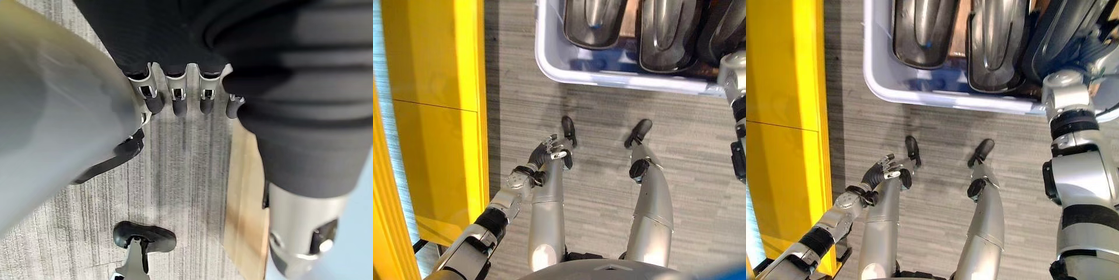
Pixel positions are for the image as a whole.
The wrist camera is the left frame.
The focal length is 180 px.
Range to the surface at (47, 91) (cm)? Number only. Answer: 8.0
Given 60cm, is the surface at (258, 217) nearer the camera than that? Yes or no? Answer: Yes.
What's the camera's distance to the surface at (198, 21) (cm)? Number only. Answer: 5.6
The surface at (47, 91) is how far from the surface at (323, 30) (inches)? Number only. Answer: 4.0
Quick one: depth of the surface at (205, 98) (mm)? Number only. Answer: 162
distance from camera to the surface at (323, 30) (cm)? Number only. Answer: 4.1
